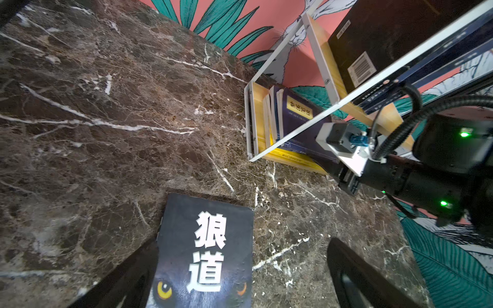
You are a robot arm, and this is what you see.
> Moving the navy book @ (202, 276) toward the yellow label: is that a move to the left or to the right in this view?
right
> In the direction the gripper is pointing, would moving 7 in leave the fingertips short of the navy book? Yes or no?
no
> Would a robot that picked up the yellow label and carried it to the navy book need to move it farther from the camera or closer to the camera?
closer
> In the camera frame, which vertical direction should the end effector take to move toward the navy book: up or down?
down
